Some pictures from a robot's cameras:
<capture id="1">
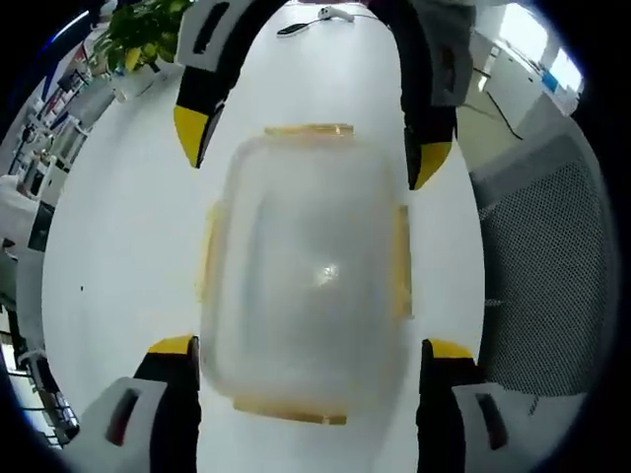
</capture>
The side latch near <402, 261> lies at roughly 6.8 inches from the camera.
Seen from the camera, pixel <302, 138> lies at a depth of 8.5 inches.
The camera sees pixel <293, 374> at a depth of 6.0 inches.
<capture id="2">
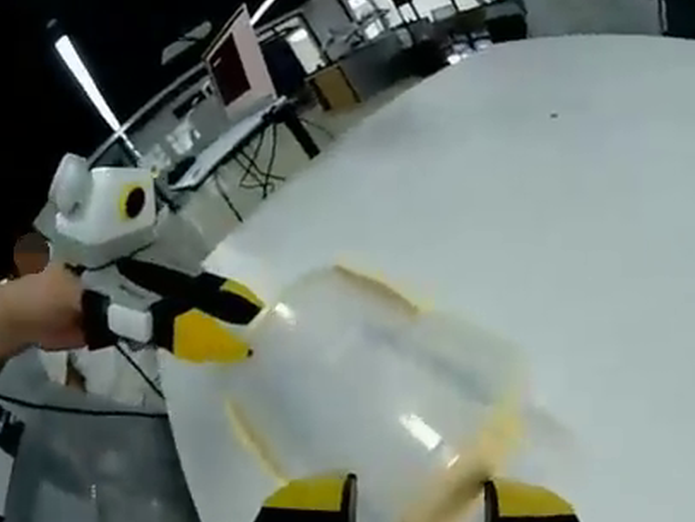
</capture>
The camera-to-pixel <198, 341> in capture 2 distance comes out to 7.8 inches.
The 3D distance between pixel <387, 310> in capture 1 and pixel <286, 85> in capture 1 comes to 13.1 inches.
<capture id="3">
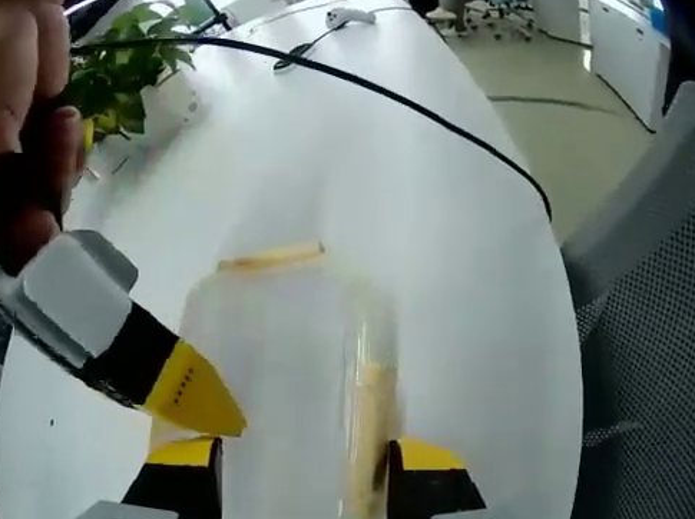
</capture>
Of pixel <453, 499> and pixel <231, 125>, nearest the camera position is pixel <453, 499>.
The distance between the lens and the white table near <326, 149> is 12.4 inches.
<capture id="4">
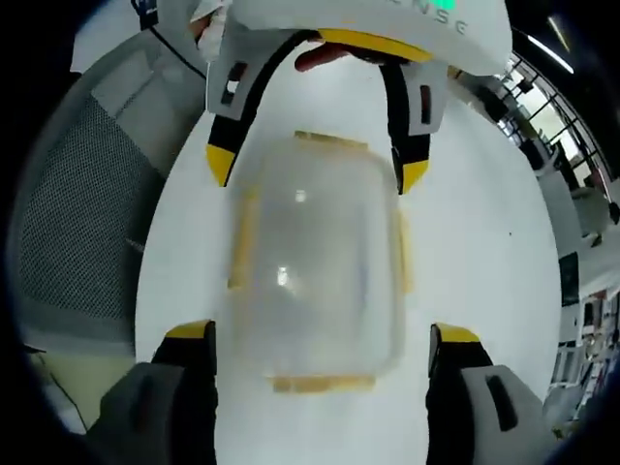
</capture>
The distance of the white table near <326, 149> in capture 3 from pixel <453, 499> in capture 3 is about 12.6 inches.
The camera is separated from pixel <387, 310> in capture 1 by 6.4 inches.
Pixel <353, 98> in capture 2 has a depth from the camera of 182.2 inches.
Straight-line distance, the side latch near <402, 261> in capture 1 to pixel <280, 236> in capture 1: 4.4 inches.
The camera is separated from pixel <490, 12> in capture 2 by 136.0 inches.
